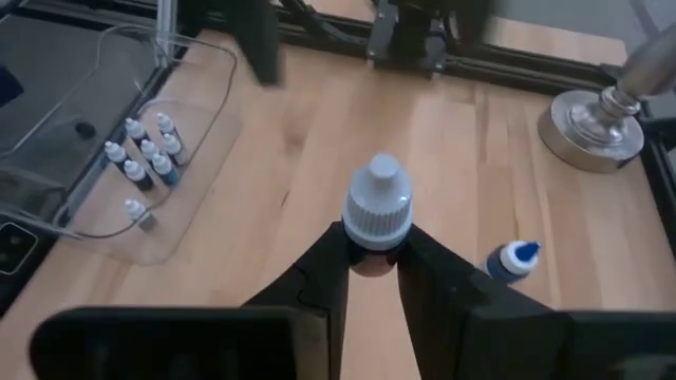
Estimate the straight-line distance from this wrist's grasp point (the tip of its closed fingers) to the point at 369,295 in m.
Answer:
0.278

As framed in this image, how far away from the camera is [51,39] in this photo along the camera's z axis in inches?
66.34

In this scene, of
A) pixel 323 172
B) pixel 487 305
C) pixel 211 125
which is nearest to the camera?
pixel 487 305

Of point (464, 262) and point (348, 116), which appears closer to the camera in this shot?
point (464, 262)

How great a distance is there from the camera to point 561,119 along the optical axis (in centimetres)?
47.8

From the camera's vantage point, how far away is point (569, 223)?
1.412 ft

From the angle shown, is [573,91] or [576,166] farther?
[573,91]

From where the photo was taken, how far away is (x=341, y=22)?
22.95 inches

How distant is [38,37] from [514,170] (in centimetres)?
222.8

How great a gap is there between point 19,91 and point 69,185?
0.862m

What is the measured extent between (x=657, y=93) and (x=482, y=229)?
0.257 metres

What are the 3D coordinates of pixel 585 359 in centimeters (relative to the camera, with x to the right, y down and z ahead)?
(2.6, 1.8, 3.5)

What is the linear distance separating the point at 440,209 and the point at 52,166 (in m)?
0.489

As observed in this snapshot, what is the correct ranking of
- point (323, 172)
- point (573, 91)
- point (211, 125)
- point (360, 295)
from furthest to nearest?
point (573, 91) → point (211, 125) → point (323, 172) → point (360, 295)

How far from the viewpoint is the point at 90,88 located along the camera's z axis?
49.0 centimetres

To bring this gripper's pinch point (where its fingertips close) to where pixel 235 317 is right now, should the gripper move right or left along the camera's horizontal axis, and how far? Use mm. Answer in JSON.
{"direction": "left", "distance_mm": 21}

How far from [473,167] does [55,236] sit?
516 mm

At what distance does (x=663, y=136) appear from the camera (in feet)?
1.622

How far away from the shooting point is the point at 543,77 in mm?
547

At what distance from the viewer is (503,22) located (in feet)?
2.089

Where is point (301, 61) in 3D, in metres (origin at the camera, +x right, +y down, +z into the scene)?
(-0.058, -0.205, 0.556)

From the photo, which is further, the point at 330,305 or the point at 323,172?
the point at 323,172

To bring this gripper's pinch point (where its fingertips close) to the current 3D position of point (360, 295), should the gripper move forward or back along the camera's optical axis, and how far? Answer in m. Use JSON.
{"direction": "forward", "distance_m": 0.259}

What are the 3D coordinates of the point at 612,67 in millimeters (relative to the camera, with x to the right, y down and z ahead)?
(452, -199, 557)

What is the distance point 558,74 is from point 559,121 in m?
0.131

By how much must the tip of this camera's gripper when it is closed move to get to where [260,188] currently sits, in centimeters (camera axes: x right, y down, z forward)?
(-10.6, -1.8, 31.9)

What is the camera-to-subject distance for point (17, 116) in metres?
1.432
